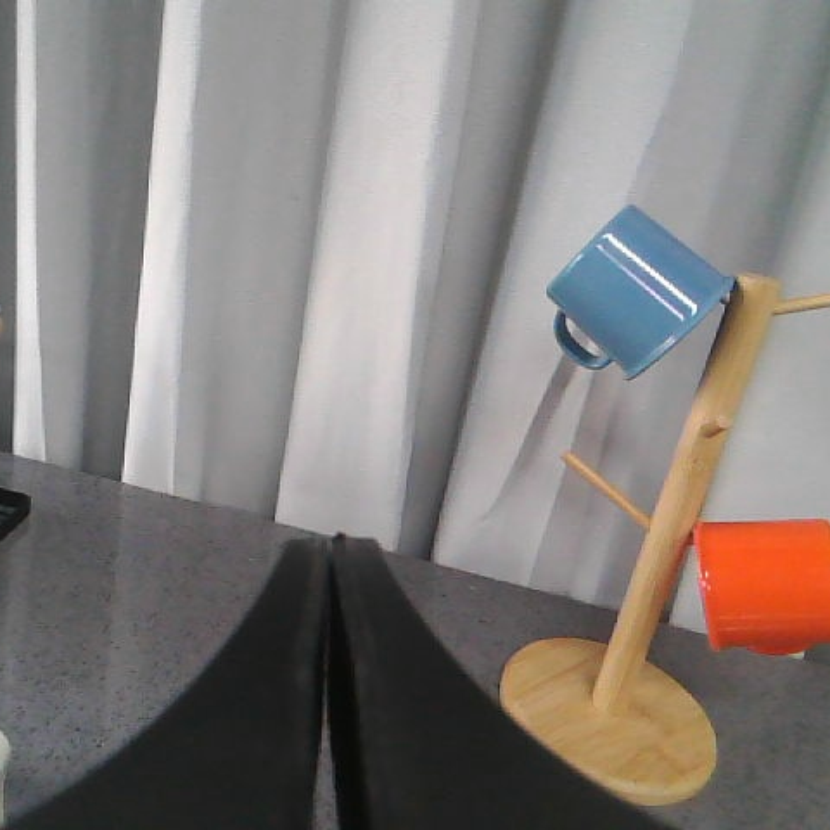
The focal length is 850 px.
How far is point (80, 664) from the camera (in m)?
0.516
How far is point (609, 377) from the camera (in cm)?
59.7
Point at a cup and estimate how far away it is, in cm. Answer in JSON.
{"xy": [633, 289], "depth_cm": 42.8}
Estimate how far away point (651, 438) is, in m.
0.614
